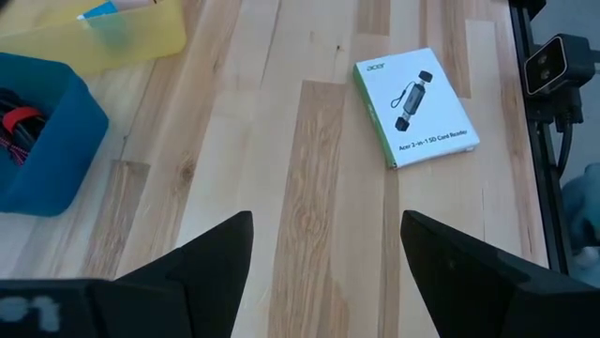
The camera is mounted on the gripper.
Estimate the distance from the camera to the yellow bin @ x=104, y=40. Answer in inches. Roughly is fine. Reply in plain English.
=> About 12 inches from the camera.
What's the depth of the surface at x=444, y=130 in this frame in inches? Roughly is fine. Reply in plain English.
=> The depth is 11 inches.
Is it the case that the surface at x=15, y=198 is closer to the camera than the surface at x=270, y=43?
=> yes
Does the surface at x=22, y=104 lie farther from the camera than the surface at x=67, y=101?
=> yes
